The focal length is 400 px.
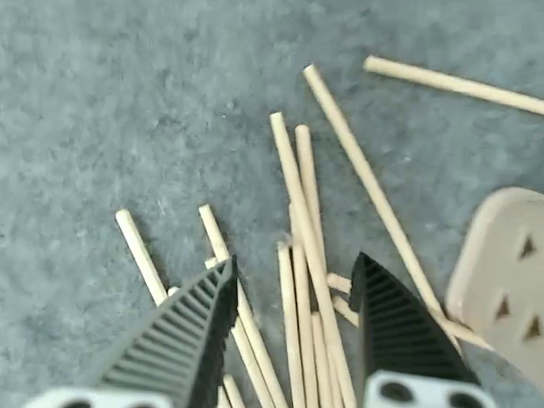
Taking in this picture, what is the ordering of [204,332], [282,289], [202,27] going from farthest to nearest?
1. [282,289]
2. [202,27]
3. [204,332]

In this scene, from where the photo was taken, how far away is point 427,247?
185 mm

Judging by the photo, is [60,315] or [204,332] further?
[60,315]

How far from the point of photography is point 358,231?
7.07 inches

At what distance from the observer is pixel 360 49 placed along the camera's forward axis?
167 millimetres

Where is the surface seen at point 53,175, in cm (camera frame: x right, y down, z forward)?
(-8.8, -1.1, 15.9)

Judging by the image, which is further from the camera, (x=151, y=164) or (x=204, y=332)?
(x=151, y=164)

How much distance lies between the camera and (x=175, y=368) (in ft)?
0.271

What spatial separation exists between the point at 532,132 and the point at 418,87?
60 mm

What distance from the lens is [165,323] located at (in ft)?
0.316

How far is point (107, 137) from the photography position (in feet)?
0.522

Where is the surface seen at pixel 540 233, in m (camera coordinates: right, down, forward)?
(0.106, 0.012, 0.157)

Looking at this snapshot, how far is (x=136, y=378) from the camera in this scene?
79mm

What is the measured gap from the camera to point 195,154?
0.165m

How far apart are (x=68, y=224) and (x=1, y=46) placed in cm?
7.2

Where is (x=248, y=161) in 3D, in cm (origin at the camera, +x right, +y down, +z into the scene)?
(-1.0, -1.8, 16.8)

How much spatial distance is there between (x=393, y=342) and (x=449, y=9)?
147mm

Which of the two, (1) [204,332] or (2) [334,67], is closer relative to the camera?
(1) [204,332]

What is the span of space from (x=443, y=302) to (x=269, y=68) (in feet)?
0.443

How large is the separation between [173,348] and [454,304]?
0.485ft

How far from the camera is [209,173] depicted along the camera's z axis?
166 millimetres

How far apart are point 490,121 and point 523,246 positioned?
57 mm

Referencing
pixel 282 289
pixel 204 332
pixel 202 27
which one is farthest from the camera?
pixel 282 289
